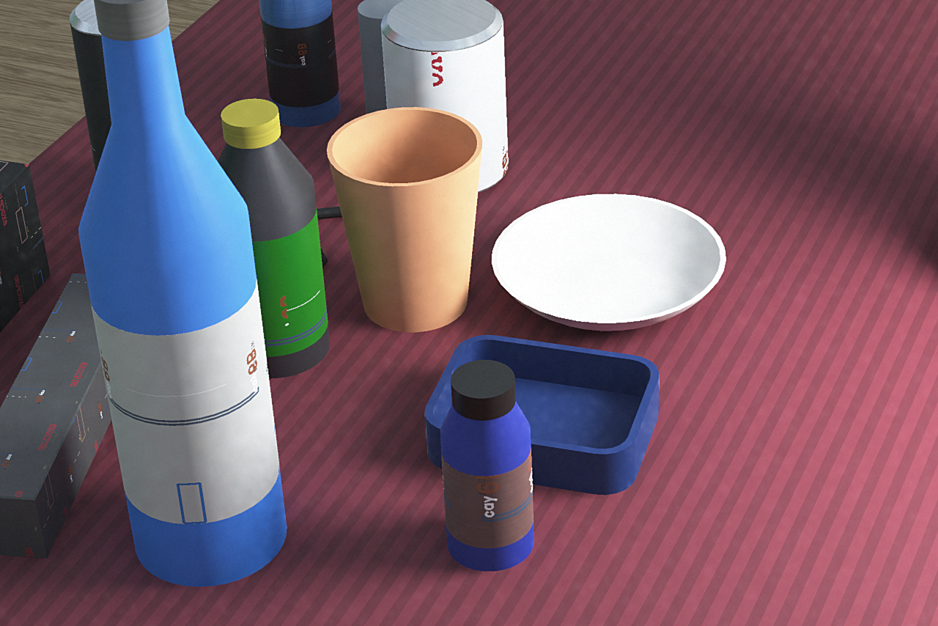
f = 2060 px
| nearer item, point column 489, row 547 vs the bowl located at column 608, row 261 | point column 489, row 547 |
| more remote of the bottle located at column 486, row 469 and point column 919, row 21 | point column 919, row 21 |
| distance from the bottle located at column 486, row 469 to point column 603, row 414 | 14.5 centimetres |
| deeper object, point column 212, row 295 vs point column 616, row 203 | point column 616, row 203 |
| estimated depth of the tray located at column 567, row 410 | 109.5 centimetres |
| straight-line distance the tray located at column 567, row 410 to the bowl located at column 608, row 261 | 14.3 centimetres |
